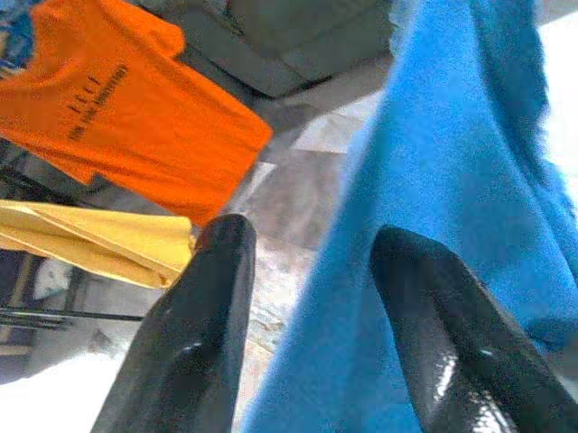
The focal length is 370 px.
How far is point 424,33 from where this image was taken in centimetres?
9.6

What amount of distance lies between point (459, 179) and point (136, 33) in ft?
2.941

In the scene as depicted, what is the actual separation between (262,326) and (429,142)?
945 millimetres

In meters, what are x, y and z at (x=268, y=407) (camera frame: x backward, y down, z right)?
(-0.079, 0.042, -0.005)

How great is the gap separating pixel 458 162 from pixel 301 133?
1033 millimetres

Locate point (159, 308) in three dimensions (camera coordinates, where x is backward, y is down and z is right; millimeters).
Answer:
(-65, 16, -23)

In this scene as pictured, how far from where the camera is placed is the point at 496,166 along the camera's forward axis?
0.121m

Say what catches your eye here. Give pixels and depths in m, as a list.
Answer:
- blue garment (451,172): 0.115 m

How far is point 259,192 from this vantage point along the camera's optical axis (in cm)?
114.3

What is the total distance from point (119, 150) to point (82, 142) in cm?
8.6

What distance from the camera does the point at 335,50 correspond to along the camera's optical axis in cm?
95.8

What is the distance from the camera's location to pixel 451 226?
0.118 m

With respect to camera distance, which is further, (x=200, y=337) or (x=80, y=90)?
(x=80, y=90)

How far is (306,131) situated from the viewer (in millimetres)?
1109

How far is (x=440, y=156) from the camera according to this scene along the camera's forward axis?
0.110m

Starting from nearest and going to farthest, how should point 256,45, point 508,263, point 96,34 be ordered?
1. point 508,263
2. point 96,34
3. point 256,45

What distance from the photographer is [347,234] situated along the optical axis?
89 millimetres
